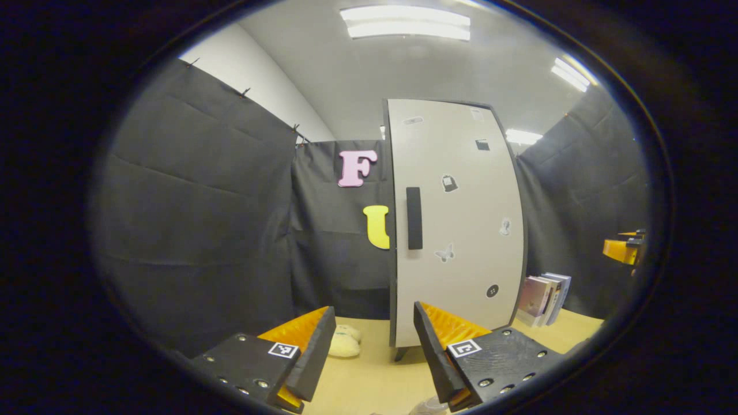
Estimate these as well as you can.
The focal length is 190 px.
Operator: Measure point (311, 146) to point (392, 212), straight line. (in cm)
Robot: approximately 123.7 cm
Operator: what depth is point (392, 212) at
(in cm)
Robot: approximately 44.2 cm
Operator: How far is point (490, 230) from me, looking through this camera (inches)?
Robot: approximately 16.3 in
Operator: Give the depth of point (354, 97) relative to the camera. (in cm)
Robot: approximately 227.2 cm
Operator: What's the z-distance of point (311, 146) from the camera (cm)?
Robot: approximately 139.3 cm
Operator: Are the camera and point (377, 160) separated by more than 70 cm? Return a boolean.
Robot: true
